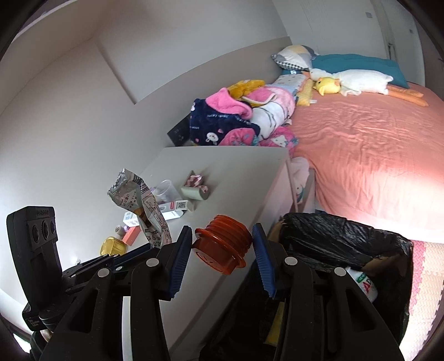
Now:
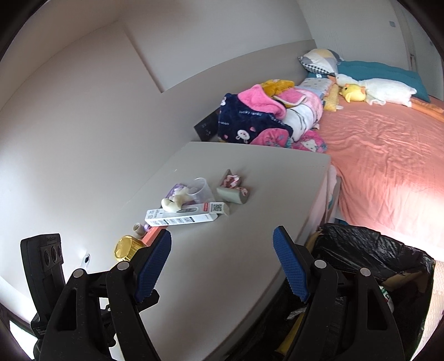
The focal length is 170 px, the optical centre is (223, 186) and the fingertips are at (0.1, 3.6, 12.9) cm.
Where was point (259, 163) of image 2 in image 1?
[221, 163]
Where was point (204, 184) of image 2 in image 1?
[169, 185]
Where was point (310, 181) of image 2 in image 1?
[266, 174]
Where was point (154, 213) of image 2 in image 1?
[130, 215]
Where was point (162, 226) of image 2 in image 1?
[138, 226]
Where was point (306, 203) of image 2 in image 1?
[260, 195]
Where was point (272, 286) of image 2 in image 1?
[230, 275]
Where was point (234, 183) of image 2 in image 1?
[197, 182]
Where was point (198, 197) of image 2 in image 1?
[166, 197]
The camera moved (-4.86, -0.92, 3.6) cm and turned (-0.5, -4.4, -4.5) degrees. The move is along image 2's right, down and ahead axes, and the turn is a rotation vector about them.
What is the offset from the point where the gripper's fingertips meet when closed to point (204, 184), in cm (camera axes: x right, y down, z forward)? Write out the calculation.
Match in image 1: (169, 185)
Lens distortion: too large to triangulate
Depth by eye ≈ 31.5 cm
Right of the camera = (x − centre x) × depth / focal length = (204 − 223) × 31.5 / 170 = -3.5 cm
Down from the camera = (y − centre y) × depth / focal length = (184 − 186) × 31.5 / 170 = -0.4 cm
Offset = (right, down, depth) − fingertips = (-3.5, -0.4, 31.5) − (0.1, 3.6, 12.9) = (-3.6, -4.0, 18.6) cm
If I closed now, would that point be between the fingertips? no
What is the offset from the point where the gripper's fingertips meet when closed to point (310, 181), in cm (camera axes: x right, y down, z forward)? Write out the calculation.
Match in image 1: (266, 174)
Lens distortion: too large to triangulate
Depth by eye ≈ 27.8 cm
Right of the camera ≈ 15.7 cm
Down from the camera ≈ -1.0 cm
Offset = (right, down, depth) − fingertips = (15.7, -1.0, 27.8) − (0.1, 3.6, 12.9) = (15.6, -4.6, 14.9) cm
If I closed now, would that point be between the fingertips? no
